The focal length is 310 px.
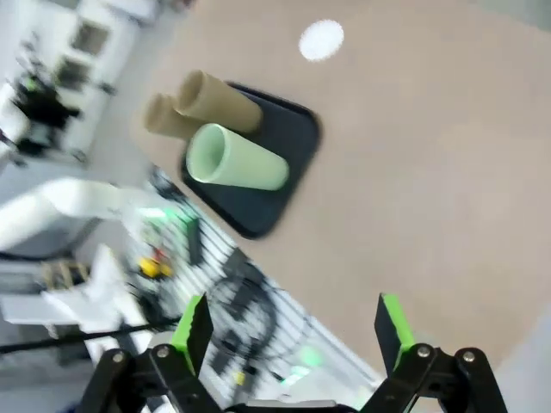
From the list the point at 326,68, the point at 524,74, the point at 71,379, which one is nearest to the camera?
the point at 524,74

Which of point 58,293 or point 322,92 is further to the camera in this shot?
point 58,293

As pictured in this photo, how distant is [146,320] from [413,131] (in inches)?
38.57

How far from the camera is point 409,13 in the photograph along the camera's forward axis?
0.423 meters

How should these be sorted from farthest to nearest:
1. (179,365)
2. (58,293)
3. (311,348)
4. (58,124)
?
(58,124), (58,293), (311,348), (179,365)

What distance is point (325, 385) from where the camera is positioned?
0.565 m

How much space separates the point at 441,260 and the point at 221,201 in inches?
17.24

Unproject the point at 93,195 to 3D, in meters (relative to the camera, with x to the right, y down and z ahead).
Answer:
(-0.518, -0.059, 0.764)

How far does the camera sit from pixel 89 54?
3.074 m

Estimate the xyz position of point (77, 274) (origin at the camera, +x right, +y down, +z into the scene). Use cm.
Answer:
(-243.9, 70.3, 319.3)

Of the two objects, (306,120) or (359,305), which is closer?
(359,305)

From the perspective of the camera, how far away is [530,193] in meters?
0.311

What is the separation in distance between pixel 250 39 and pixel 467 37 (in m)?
0.489

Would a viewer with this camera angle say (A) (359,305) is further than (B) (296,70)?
No

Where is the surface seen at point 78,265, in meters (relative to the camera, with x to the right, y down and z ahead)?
(-2.498, 0.614, 3.302)

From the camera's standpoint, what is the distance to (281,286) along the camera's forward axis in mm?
532

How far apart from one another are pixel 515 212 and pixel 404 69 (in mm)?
279

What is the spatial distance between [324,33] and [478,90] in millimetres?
317

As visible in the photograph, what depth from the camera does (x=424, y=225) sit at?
1.316 feet

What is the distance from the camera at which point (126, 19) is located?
314.6cm

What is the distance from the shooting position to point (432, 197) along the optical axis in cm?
39.7

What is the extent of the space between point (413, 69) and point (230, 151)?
317 mm

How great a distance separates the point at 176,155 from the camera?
2.519ft
